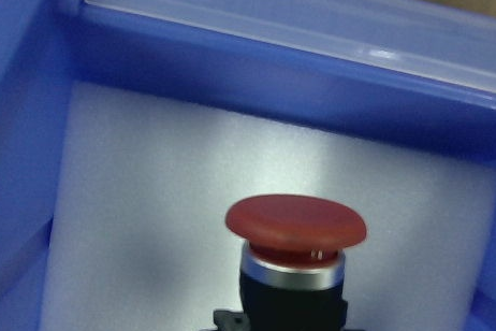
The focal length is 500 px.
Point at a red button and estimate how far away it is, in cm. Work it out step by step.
Location: (296, 224)
Edges: (226, 222), (364, 239)
Apparent size = sqrt((364 - 226)^2 + (239 - 222)^2) = 139 px
Actual size: about 3.9 cm
Depth = focal length * actual size / apparent size = 500 * 3.9 / 139 = 14.0 cm
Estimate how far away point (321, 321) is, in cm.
13.4
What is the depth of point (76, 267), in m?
0.19
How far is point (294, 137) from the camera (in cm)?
19.4
